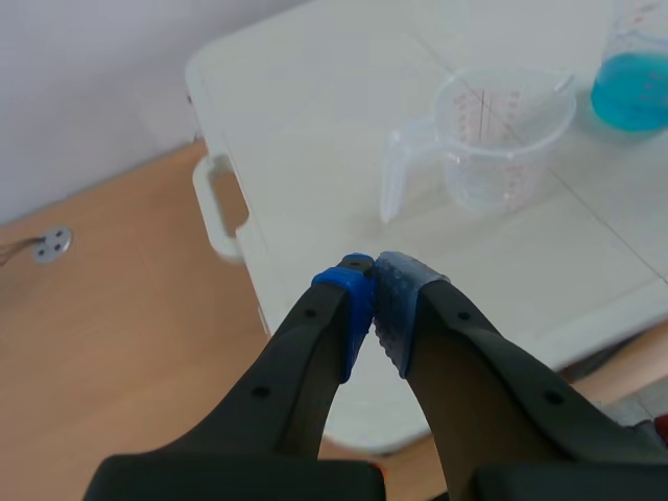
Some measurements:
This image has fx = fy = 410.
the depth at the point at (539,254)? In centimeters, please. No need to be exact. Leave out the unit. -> 31
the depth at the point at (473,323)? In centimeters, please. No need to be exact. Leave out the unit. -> 9
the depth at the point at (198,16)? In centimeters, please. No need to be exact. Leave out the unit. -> 64
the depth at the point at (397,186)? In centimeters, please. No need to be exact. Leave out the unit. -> 32
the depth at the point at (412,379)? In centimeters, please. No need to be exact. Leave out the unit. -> 11
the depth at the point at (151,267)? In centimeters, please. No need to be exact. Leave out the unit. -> 66
